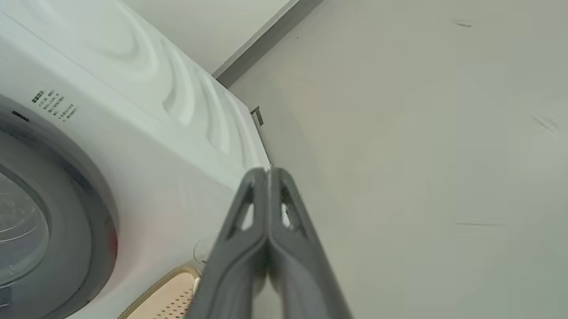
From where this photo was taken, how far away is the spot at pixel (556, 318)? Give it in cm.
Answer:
38.8 centimeters
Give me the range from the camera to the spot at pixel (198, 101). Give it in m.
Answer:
0.744 meters
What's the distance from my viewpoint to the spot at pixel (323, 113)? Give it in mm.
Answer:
823 millimeters
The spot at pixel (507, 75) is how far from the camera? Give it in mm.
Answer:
585 millimeters
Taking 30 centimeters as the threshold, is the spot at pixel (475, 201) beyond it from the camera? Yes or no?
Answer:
yes
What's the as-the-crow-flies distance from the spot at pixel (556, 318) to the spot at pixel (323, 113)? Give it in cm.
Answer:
53.6 centimeters
